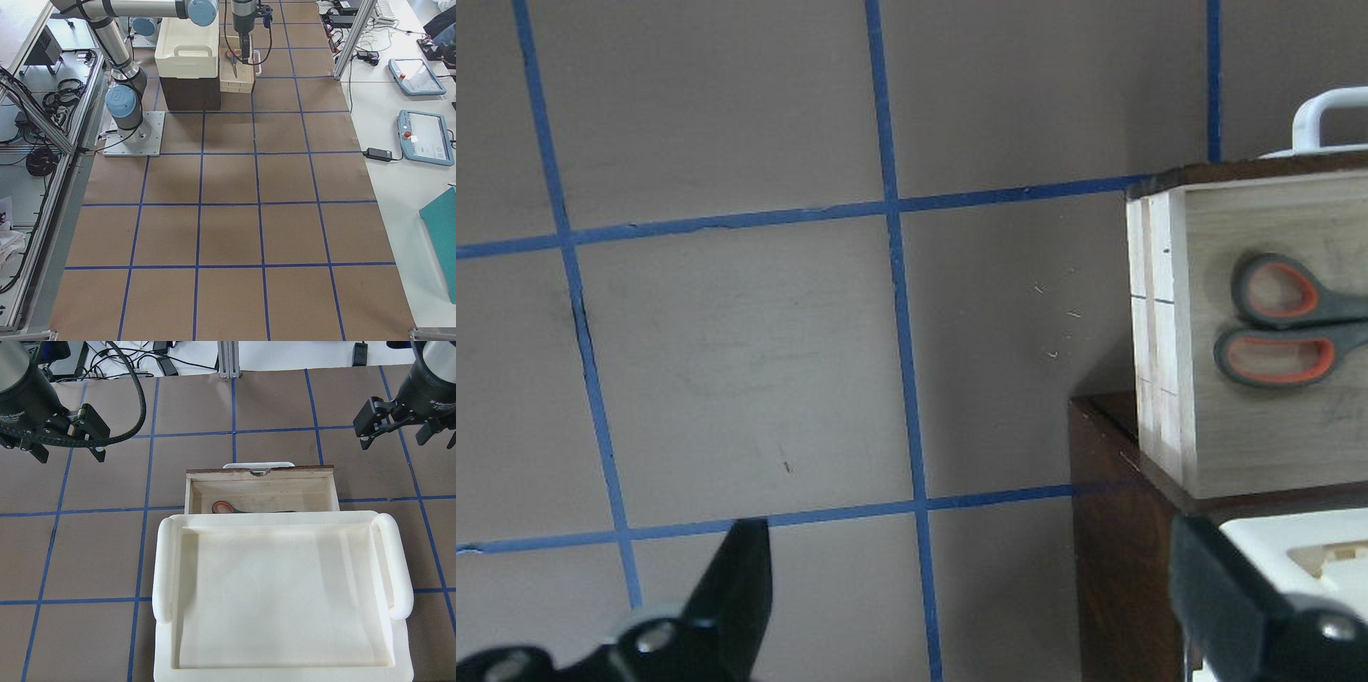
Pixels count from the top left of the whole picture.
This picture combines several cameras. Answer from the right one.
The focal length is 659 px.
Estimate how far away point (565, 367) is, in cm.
50.8
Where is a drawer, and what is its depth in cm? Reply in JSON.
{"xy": [1161, 327], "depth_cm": 37.9}
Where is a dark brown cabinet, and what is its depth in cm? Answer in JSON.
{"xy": [1124, 540], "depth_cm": 42.0}
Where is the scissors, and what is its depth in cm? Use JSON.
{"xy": [1284, 321], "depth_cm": 36.1}
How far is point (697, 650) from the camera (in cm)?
9.8
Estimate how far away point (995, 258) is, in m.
0.504
